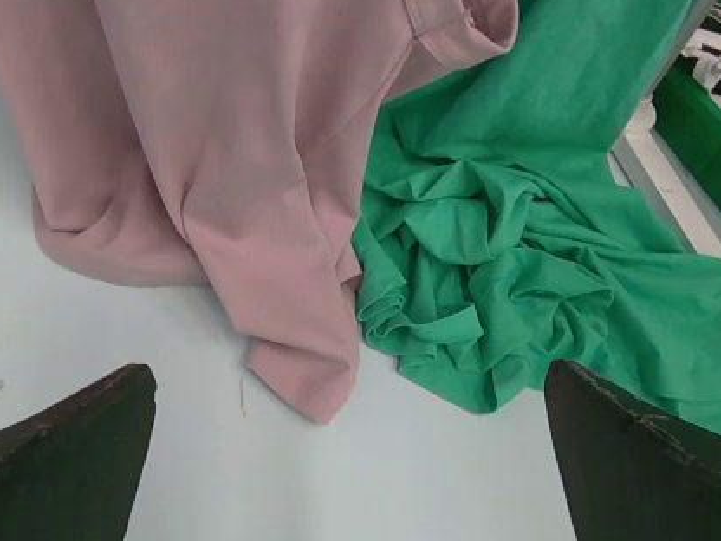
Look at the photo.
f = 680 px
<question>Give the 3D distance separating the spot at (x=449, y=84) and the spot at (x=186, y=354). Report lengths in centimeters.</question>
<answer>23.8 cm</answer>
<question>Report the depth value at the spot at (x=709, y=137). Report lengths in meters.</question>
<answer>0.566 m</answer>
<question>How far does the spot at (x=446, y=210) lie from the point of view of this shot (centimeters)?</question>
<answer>46.0 cm</answer>
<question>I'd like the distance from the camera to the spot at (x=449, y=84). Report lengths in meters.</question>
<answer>0.435 m</answer>
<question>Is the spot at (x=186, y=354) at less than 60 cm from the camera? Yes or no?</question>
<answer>yes</answer>
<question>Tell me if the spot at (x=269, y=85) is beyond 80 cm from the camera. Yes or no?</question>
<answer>no</answer>
